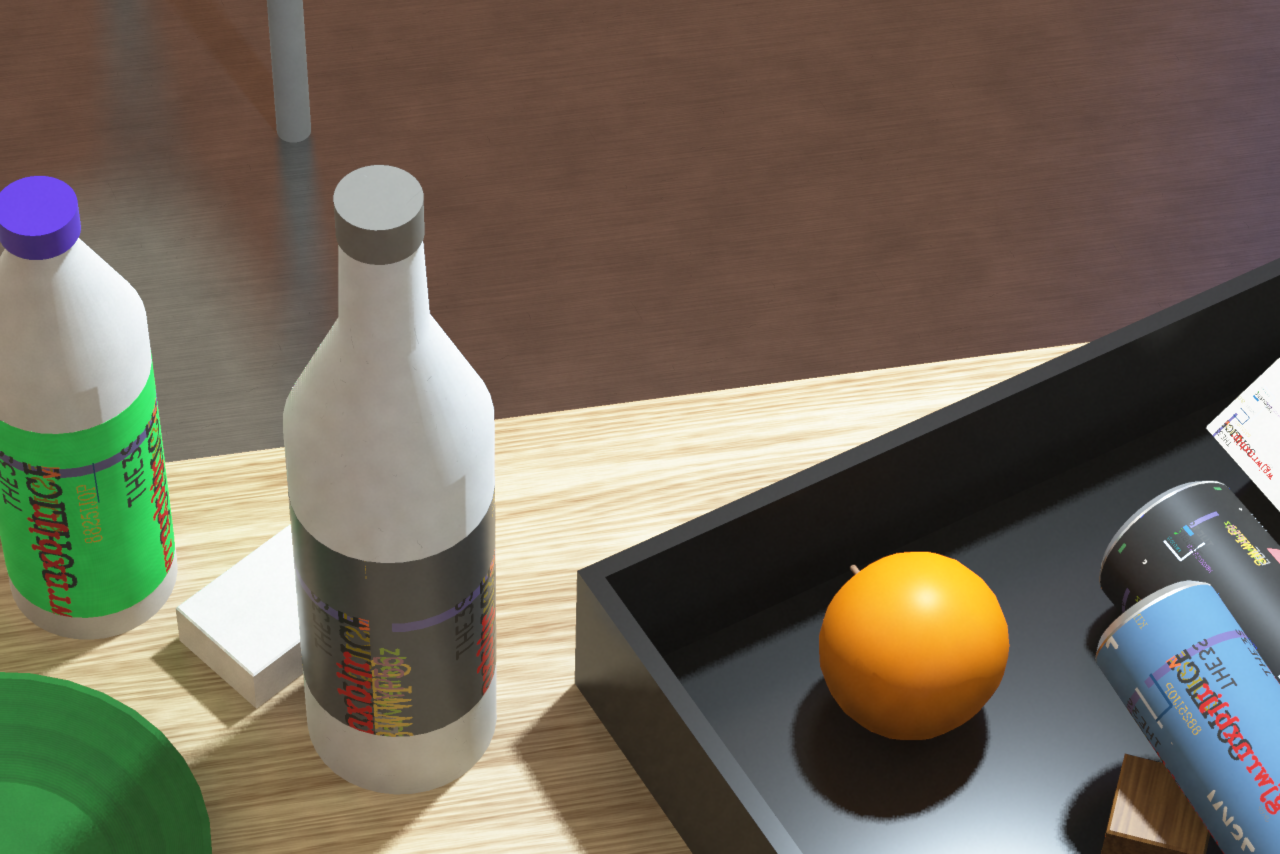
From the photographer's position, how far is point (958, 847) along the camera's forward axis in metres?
1.33

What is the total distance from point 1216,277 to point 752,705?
141.6 centimetres

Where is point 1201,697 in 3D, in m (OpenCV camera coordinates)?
(0.209, 0.101, 1.273)

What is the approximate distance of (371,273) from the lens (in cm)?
114.7

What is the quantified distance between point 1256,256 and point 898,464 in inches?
55.45

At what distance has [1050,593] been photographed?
4.641ft

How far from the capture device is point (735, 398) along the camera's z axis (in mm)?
1481

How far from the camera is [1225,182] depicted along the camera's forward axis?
277.7cm

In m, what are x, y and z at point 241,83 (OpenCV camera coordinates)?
(-0.329, -0.284, 2.819)

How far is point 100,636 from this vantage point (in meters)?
1.39

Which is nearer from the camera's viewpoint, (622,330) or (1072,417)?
(1072,417)

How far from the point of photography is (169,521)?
138.2 centimetres

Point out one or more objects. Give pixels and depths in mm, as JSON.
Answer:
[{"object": "box", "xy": [249, 622], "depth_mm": 1368}]

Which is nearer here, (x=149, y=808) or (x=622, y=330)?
(x=149, y=808)

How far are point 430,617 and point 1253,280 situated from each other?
0.40 m

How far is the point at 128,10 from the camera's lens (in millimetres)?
2870

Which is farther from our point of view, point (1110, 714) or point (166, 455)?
point (166, 455)
